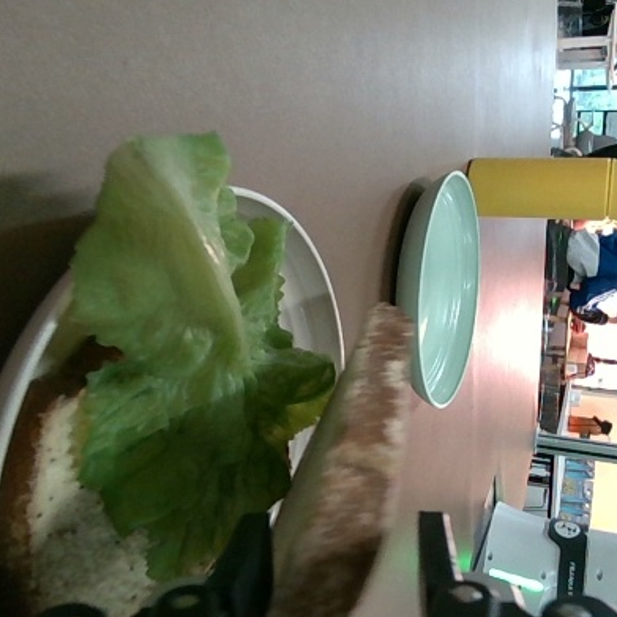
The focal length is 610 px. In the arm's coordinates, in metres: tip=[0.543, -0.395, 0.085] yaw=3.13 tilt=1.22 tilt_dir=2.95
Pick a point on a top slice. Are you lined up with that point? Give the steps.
Top slice: at (351, 467)
Where the gripper would land if lowered straight down: (167, 505)
Gap right in the picture ≈ -0.001 m
Gap up in the picture ≈ 0.024 m
Picture right, in the arm's axes = (cos(yaw), sin(yaw)) = (cos(3.13), sin(3.13)) = (-1.000, 0.012)
Picture up, in the arm's axes = (-sin(yaw), cos(yaw)) = (-0.012, -1.000)
Move = gap right × picture right + gap up × picture up = -0.001 × (-1.000, 0.012) + 0.024 × (-0.012, -1.000) = (0.001, -0.024) m
Target = tip + move = (0.543, -0.395) + (0.001, -0.024) = (0.544, -0.419) m
Length of the move = √(0.001² + (-0.024)²) = 0.024 m
Lined up (within 0.02 m)? 0.024 ≥ 0.02, so no
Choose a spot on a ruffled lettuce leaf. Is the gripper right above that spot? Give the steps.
Ruffled lettuce leaf: at (177, 387)
Where the gripper would land if lowered straight down: (167, 505)
Gap right in the picture ≈ 0.012 m
Gap up in the picture ≈ 0.034 m
Picture right, in the arm's axes = (cos(yaw), sin(yaw)) = (cos(3.13), sin(3.13)) = (-1.000, 0.012)
Picture up, in the arm's axes = (-sin(yaw), cos(yaw)) = (-0.012, -1.000)
Move = gap right × picture right + gap up × picture up = 0.012 × (-1.000, 0.012) + 0.034 × (-0.012, -1.000) = (-0.012, -0.034) m
Target = tip + move = (0.543, -0.395) + (-0.012, -0.034) = (0.531, -0.429) m
Length of the move = √((-0.012)² + (-0.034)²) = 0.036 m
Lined up (within 0.02 m)? 0.036 ≥ 0.02, so no
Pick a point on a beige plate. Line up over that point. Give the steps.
Beige plate: at (319, 284)
Where the gripper would land if lowered straight down: (167, 505)
Gap right in the picture ≈ 0.127 m
Gap up in the picture ≈ 0.041 m
Picture right, in the arm's axes = (cos(yaw), sin(yaw)) = (cos(3.13), sin(3.13)) = (-1.000, 0.012)
Picture up, in the arm's axes = (-sin(yaw), cos(yaw)) = (-0.012, -1.000)
Move = gap right × picture right + gap up × picture up = 0.127 × (-1.000, 0.012) + 0.041 × (-0.012, -1.000) = (-0.127, -0.039) m
Target = tip + move = (0.543, -0.395) + (-0.127, -0.039) = (0.416, -0.434) m
Length of the move = √((-0.127)² + (-0.039)²) = 0.133 m
Lined up already (within 0.02 m)? 0.133 ≥ 0.02, so no
